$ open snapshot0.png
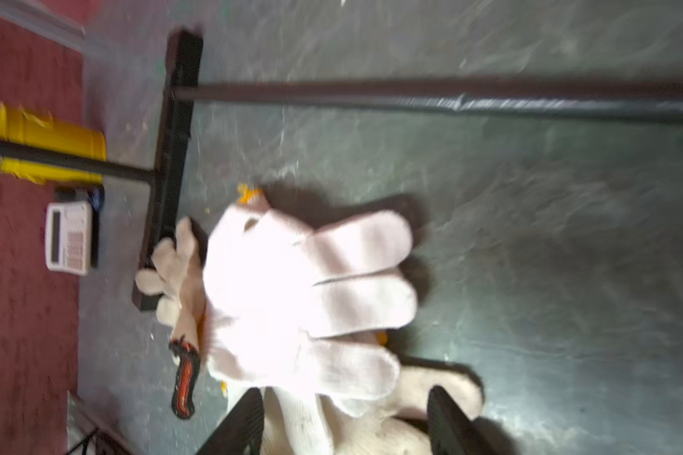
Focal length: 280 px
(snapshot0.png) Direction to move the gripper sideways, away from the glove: right.
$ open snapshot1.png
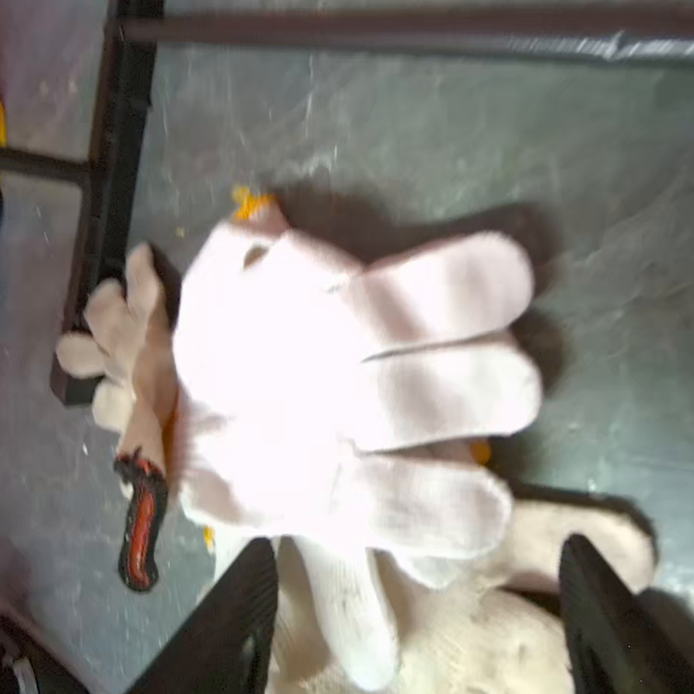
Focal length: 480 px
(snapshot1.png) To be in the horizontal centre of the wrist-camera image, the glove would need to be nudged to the right.
